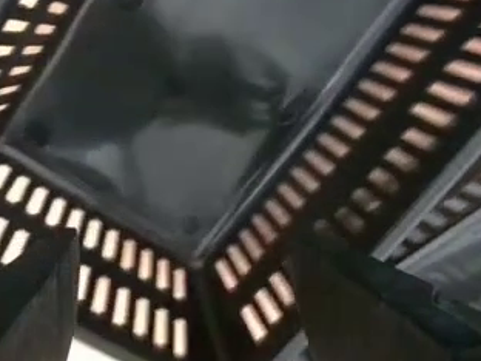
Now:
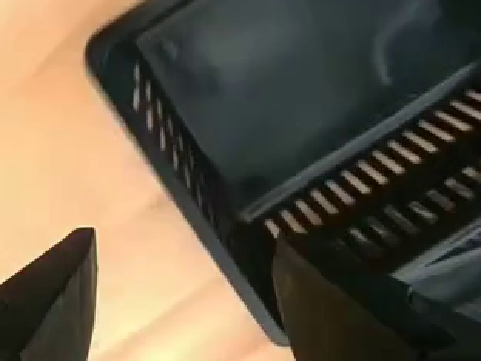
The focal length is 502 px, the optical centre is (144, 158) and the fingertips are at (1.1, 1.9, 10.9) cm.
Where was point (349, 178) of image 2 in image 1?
[270, 209]
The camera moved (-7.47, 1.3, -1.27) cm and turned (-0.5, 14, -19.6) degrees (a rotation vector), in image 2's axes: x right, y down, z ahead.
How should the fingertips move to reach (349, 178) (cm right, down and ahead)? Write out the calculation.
Match in image 1: (270, 209)
Lens distortion: small
Without the rotation = (270, 209) rotated by (0.5, -14, 19.6) degrees = (124, 221)
Shift in x = 124 - 349 = -225 px
Pixels from centre = 124 - 144 = -20 px
Depth = (focal length * move right - pixels from centre * move ahead) / shift = (502 * (-7.47) - (-20) * (-1.27)) / (-225) = (-3749.94 - 25.4) / (-225) = -3775.34 / (-225) = 16.8 cm
Right of the camera = (x - centre x) * depth / focal length = (349 - 144) * 16.8 / 502 = 6.9 cm
Down from the camera = (y - centre y) * depth / focal length = (178 - 158) * 16.8 / 502 = 0.7 cm
Offset = (right, down, depth) - fingertips = (6.9, 0.7, 16.8) - (1.1, 1.9, 10.9) = (5.8, -1.2, 5.9) cm
Would the fingertips close on that exact spot? no
